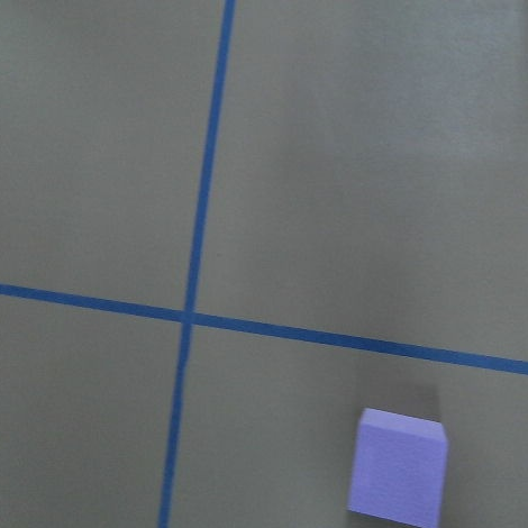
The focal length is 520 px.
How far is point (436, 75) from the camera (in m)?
0.416
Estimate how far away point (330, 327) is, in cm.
41.6
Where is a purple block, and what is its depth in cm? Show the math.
Location: (401, 449)
Edges: (354, 463), (444, 474)
Span in the image = √((444 - 354)² + (474 - 463)²) = 91 px
True span ≈ 5.8 cm
Distance from the camera = focal length × true span / span in the image = 520 × 5.8 / 91 = 33.1 cm
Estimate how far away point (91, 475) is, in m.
0.440
